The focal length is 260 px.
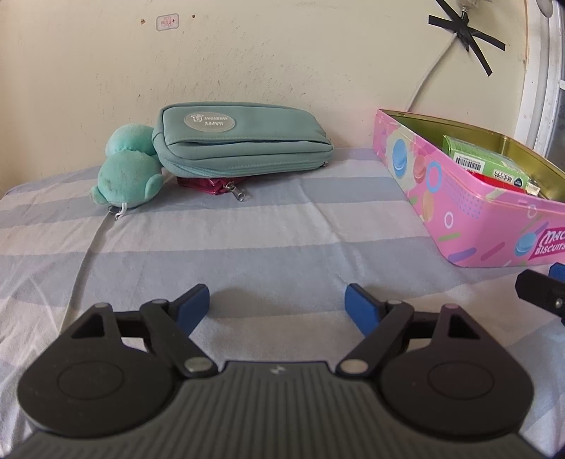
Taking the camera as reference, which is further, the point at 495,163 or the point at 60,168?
the point at 60,168

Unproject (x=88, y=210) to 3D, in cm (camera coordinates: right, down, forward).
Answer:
(-21.5, -1.9, 24.7)

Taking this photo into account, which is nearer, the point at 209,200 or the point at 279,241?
the point at 279,241

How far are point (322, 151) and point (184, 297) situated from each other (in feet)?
0.836

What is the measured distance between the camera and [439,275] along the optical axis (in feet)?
0.541

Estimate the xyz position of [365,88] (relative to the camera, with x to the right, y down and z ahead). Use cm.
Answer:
(14.2, -22.0, 35.8)

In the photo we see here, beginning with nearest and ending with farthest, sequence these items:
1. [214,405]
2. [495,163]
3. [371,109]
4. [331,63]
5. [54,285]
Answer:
[214,405] → [54,285] → [495,163] → [331,63] → [371,109]

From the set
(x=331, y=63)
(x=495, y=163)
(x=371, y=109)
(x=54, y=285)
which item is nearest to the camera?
(x=54, y=285)

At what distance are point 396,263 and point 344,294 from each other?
0.170ft

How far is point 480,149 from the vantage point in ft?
0.868

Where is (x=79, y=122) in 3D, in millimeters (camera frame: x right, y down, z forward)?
(-327, -174, 324)

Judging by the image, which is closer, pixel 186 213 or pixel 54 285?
pixel 54 285

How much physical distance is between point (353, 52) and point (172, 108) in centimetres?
27.8

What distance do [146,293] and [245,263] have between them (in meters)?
0.073

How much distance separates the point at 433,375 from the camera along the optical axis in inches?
1.91

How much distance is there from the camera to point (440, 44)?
0.307 meters

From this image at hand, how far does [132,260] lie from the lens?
184 mm

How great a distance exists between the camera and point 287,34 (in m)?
0.301

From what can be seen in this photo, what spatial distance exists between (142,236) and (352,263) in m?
0.175

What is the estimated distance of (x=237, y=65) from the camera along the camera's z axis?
323 millimetres

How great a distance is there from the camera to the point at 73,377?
43 millimetres

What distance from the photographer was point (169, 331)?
2.92 inches

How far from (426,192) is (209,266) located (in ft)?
0.652
